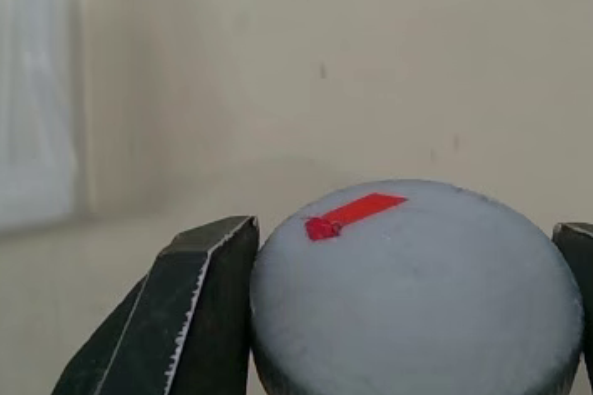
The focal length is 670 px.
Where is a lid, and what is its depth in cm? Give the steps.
Pixel: (412, 320)
Endpoints: (252, 323), (582, 323)
Apparent size = 582 - 252 = 330 px
Actual size ≈ 4.3 cm
Depth = focal length × actual size / apparent size = 670 × 4.3 / 330 = 8.7 cm
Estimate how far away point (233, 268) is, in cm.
8.6
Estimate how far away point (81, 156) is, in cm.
16.6
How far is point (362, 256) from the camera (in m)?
0.092
